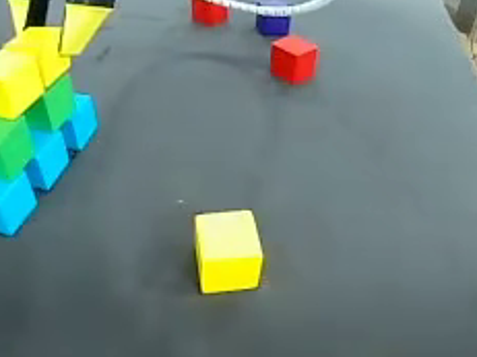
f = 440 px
1. Could you tell me the width of the yellow cube at pixel [228, 248]?
Options: 1.9 centimeters | 1.1 centimeters | 3.1 centimeters
3.1 centimeters
2. Need to know the nearer one: the yellow cube at pixel [228, 248] or the red cube at pixel [292, 52].
Options: the yellow cube | the red cube
the yellow cube
